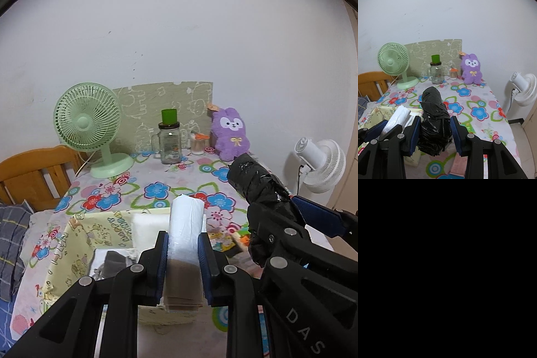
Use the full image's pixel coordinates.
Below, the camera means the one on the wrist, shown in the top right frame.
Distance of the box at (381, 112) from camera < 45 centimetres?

Yes.

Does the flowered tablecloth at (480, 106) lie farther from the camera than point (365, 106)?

No.

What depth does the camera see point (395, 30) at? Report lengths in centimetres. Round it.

Approximately 52 centimetres.

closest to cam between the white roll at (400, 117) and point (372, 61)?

The white roll at (400, 117) is the nearer one.

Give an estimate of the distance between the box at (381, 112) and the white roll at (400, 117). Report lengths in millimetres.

Around 230 millimetres.

